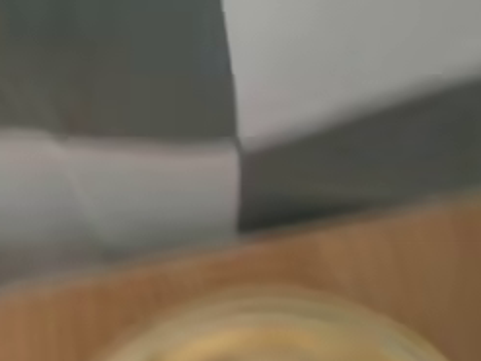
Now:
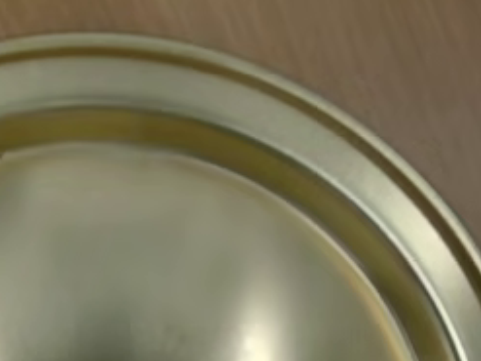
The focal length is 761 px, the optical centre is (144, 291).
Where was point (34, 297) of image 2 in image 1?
out of view
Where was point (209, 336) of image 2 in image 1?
out of view
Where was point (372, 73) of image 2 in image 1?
[469, 336]
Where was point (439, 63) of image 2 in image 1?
out of view
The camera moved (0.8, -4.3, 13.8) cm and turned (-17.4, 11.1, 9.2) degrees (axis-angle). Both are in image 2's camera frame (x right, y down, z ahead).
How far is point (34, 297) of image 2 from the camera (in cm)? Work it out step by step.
Same point in image 1: out of view, so can't triangulate
Depth by eye ≈ 15.2 cm
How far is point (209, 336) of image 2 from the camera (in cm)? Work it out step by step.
Same point in image 1: out of view, so can't triangulate
Depth by eye ≈ 15.3 cm
